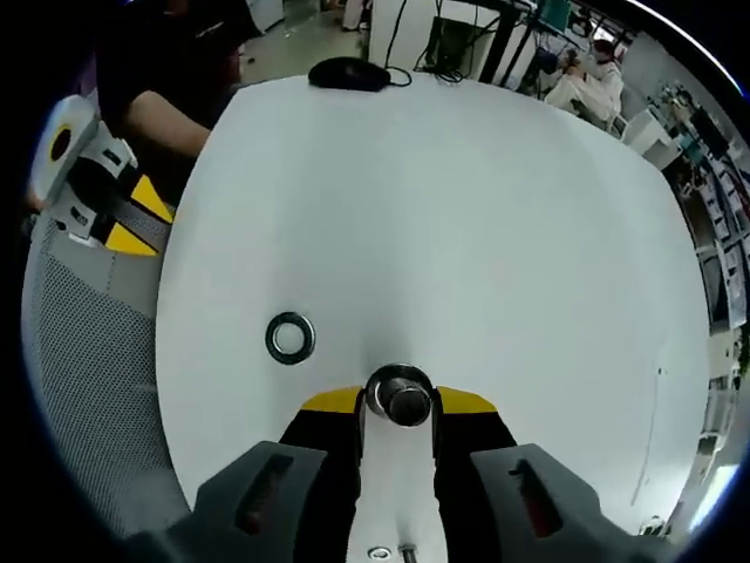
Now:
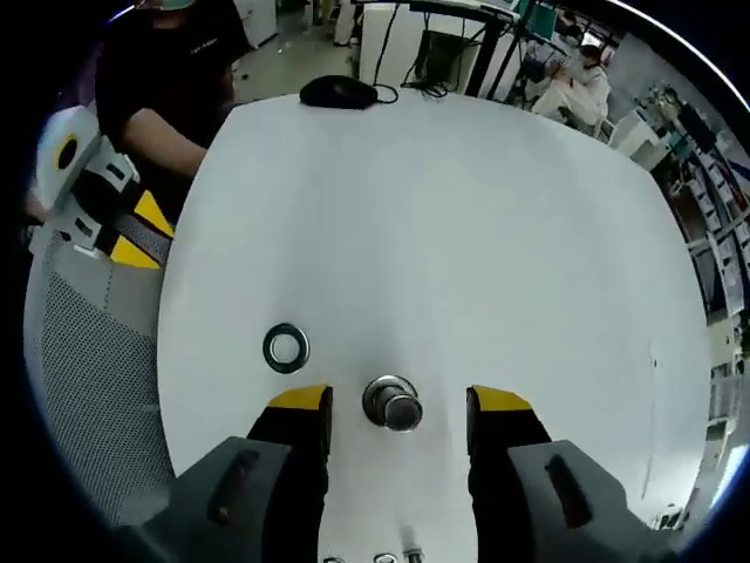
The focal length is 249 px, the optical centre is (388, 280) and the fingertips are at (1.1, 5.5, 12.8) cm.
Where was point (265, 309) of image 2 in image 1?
[267, 296]
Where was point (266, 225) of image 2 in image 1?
[271, 208]
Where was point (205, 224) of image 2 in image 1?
[207, 208]
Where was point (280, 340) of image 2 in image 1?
[283, 330]
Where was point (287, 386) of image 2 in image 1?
[289, 377]
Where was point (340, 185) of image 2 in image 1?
[350, 168]
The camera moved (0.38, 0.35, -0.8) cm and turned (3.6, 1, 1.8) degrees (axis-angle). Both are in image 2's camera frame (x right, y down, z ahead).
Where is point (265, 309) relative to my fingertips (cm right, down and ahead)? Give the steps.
In image 1: (267, 296)
Lens distortion: small
With the camera's turn undone = (267, 296) rotated by (-3.6, -1, -1.8) degrees = (262, 316)
Parallax in y = 316 − 309 = 7 px, too small to triangulate
Depth ≈ 17.4 cm
Right of the camera ≈ -9.5 cm
Down from the camera ≈ 2.2 cm
Offset = (right, down, depth) − fingertips = (-9.5, 2.2, 17.4) − (1.1, 5.5, 12.8) = (-10.6, -3.3, 4.6) cm
Is that point where the fingertips would close? no
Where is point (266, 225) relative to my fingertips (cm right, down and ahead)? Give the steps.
In image 1: (271, 208)
Lens distortion: too large to triangulate
Depth ≈ 19.9 cm
Right of the camera ≈ -10.9 cm
Down from the camera ≈ -4.9 cm
Offset = (right, down, depth) − fingertips = (-10.9, -4.9, 19.9) − (1.1, 5.5, 12.8) = (-12.0, -10.4, 7.1) cm
Is that point where the fingertips would close? no
